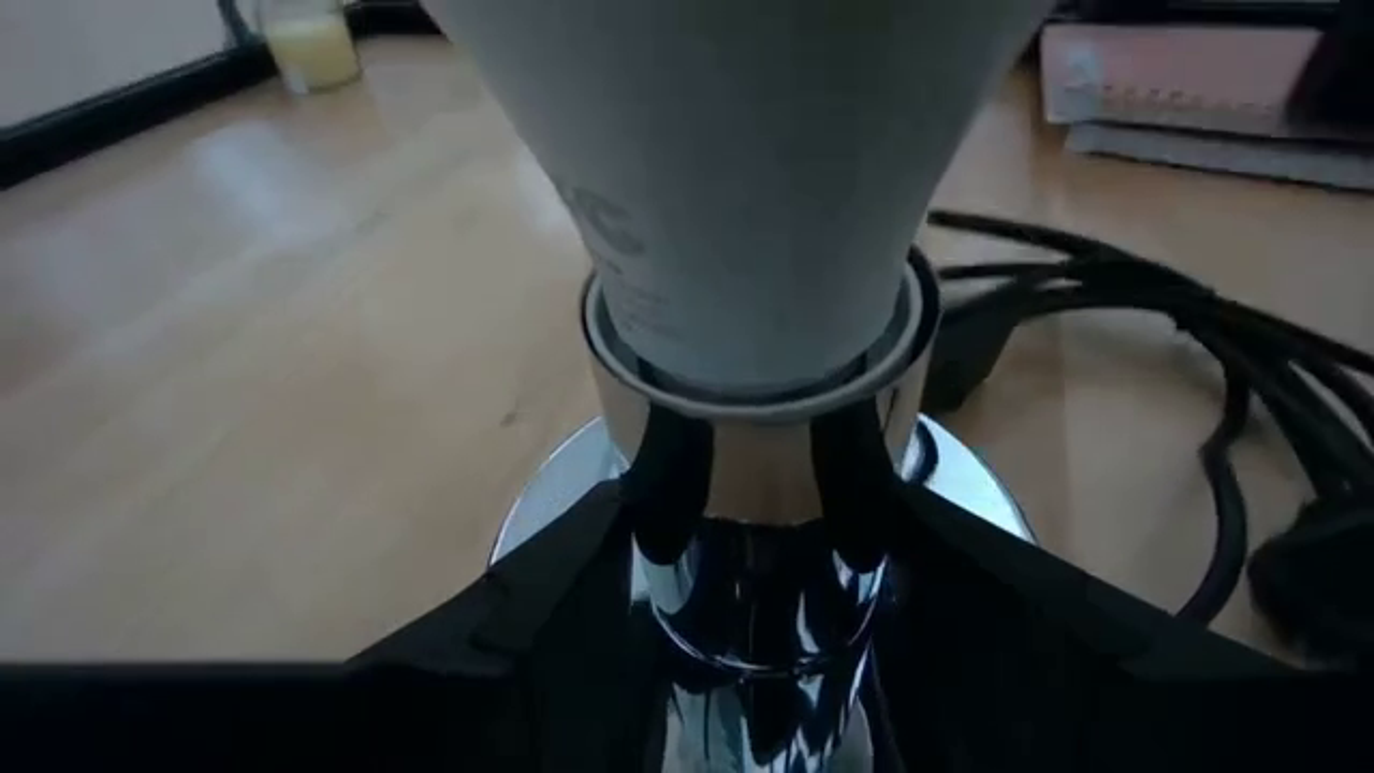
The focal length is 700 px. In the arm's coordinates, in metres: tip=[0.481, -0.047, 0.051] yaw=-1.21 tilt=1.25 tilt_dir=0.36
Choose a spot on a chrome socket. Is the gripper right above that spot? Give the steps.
Chrome socket: at (750, 563)
Spot straight below the gripper: (745, 662)
Gap right in the image ≈ -0.002 m
Gap up in the image ≈ -0.016 m (as if seen from straight overhead; perspective puts the point's pixel above the landing spot)
Image right, in the arm's axes = (cos(yaw), sin(yaw)) = (cos(-1.21), sin(-1.21)) = (0.353, -0.936)
Image up, in the arm's axes = (-sin(yaw), cos(yaw)) = (0.936, 0.353)
Move = gap right × image right + gap up × image up = -0.002 × (0.353, -0.936) + (-0.016) × (0.936, 0.353) = (-0.016, -0.004) m
Target = tip + move = (0.481, -0.047) + (-0.016, -0.004) = (0.465, -0.051) m
Distance to move = √((-0.016)² + (-0.004)²) = 0.016 m
Lined up (within 0.02 m)? 0.016 < 0.02, so yes
